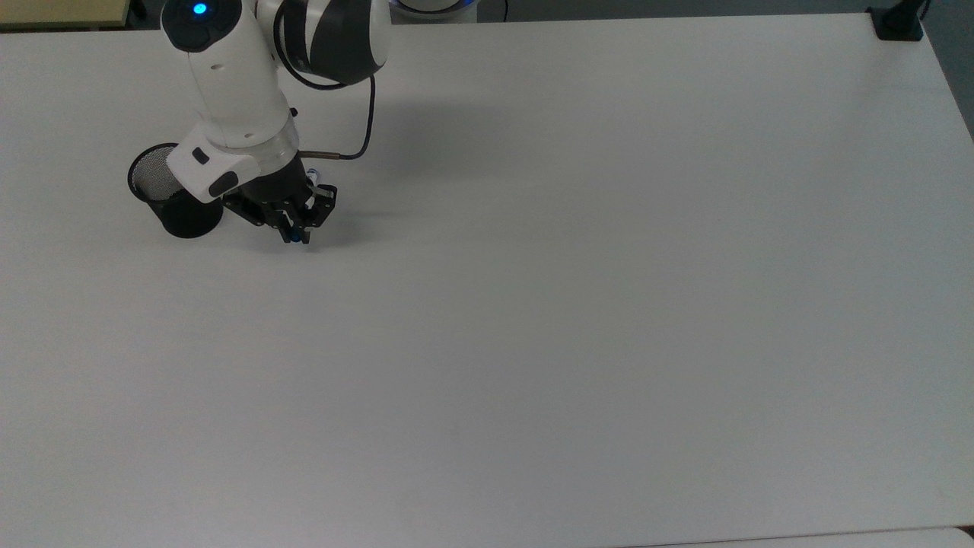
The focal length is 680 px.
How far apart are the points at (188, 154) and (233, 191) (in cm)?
11.9
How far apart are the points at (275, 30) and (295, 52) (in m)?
0.025
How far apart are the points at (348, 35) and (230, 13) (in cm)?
10.4
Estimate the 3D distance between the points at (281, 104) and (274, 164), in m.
0.063
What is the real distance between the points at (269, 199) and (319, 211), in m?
0.075
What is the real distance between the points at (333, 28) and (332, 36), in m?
0.007
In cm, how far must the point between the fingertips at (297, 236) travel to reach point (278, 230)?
2.9
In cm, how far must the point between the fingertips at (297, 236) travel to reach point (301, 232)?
3.2
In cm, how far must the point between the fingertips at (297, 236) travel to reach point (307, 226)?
4.2
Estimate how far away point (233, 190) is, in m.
0.792
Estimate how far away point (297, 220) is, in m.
0.826
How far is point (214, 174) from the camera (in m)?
0.664
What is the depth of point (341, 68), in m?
0.641
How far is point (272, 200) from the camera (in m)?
0.746
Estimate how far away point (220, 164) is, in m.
0.664
